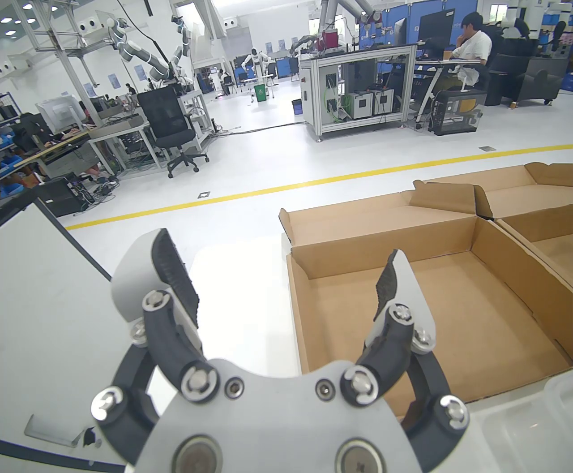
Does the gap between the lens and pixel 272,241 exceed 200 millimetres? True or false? true
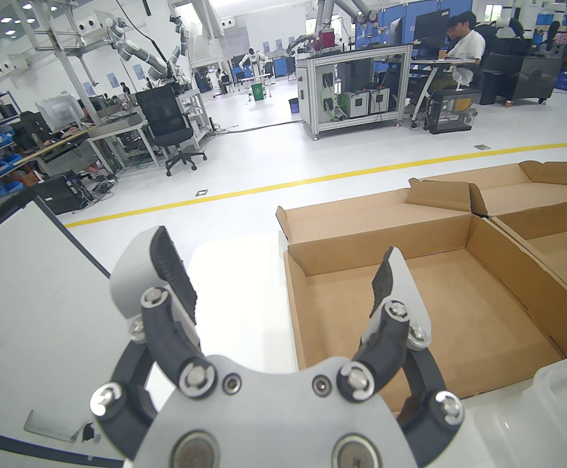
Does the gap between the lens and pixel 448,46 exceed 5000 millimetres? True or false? false
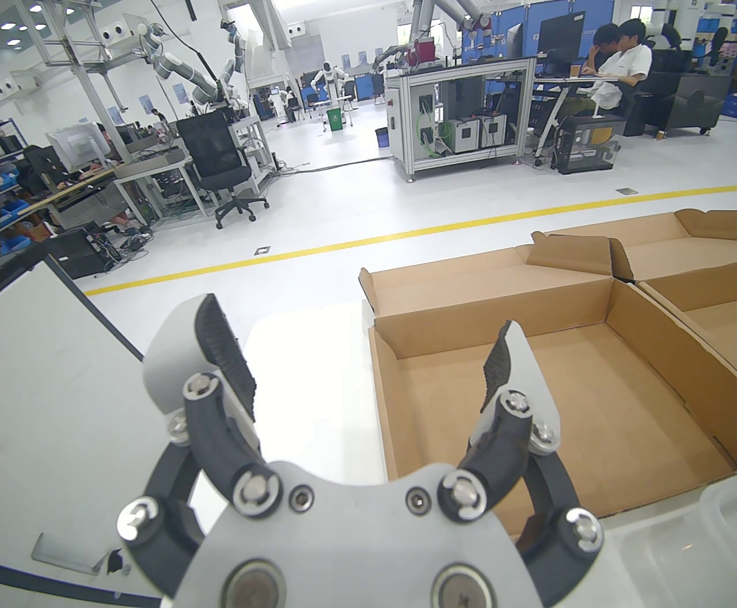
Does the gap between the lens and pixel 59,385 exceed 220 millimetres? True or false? true
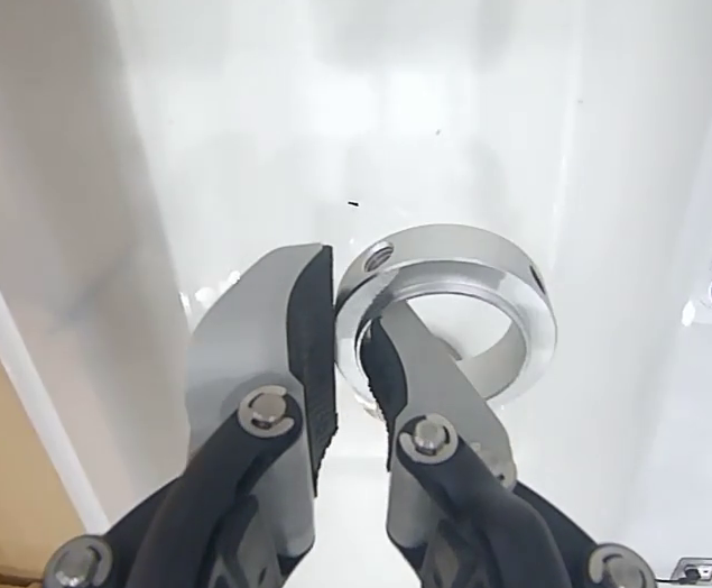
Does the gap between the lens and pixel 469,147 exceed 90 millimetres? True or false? true
